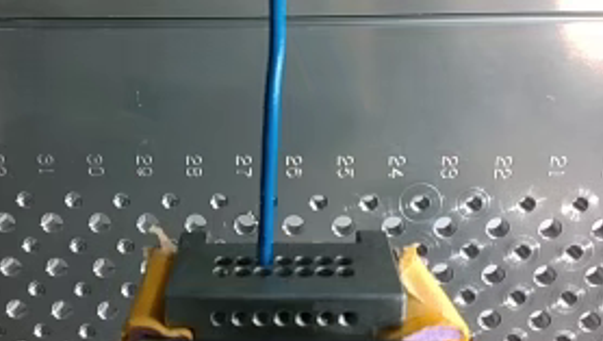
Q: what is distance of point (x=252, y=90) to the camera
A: 24.8 cm.
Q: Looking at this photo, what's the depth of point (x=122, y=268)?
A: 27.1 cm.
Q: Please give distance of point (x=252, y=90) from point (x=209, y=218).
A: 5.6 cm.
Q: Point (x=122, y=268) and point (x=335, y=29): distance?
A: 13.1 cm.
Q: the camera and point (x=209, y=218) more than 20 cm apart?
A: Yes.
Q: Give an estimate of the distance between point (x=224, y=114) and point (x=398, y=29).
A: 7.2 cm.
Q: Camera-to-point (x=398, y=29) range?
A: 24.1 cm.
